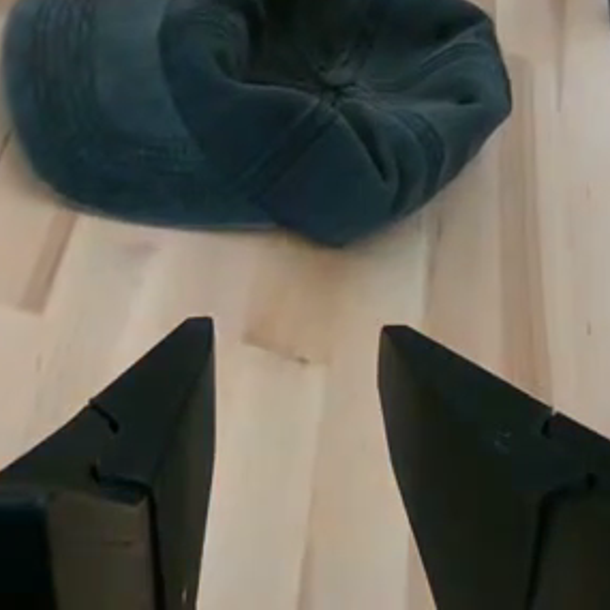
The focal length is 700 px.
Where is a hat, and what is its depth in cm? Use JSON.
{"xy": [268, 95], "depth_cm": 33.3}
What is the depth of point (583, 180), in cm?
47.3
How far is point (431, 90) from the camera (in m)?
0.395
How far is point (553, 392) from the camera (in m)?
0.379
